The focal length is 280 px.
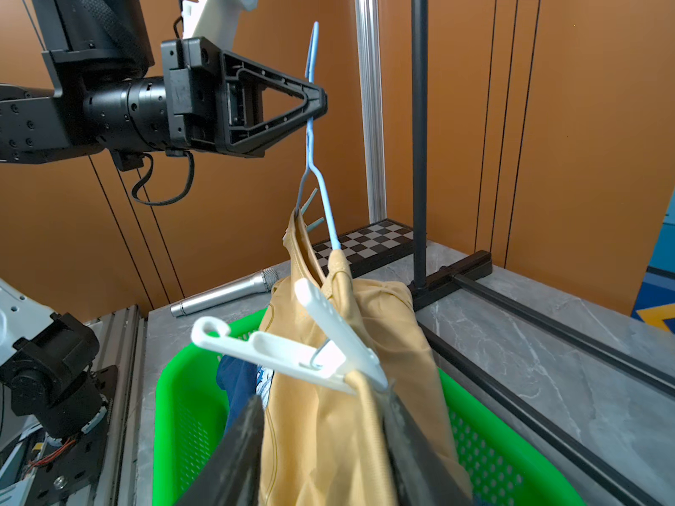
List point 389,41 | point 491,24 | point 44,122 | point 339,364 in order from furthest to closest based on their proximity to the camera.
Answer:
point 389,41 → point 491,24 → point 44,122 → point 339,364

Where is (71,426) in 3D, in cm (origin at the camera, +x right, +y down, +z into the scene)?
(-35.3, 21.4, 36.2)

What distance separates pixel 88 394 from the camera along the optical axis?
1.239 feet

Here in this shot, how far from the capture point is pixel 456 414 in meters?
0.262

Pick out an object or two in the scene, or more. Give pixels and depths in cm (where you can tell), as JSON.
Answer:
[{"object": "pale green clothespin", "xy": [307, 203]}, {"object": "pale blue wire hanger", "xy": [310, 145]}, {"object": "white clothespin", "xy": [325, 350], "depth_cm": 10.1}, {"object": "microphone", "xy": [226, 292], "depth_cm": 61.7}]

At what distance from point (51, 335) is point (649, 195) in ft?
2.723

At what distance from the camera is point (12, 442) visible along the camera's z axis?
364mm

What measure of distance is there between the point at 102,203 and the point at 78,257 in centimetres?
12.3

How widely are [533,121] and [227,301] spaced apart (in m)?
0.683

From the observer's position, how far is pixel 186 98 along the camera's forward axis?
185 millimetres

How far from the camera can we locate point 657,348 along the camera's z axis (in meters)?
0.416

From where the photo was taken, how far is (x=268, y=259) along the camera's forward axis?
0.806 metres

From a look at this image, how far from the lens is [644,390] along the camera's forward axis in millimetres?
365

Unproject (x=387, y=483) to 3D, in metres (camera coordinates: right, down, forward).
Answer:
(0.012, 0.051, 0.069)

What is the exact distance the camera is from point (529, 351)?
430mm

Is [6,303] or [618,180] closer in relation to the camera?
[6,303]

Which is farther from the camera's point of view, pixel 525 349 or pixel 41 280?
pixel 41 280

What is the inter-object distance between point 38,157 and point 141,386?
14.44 inches
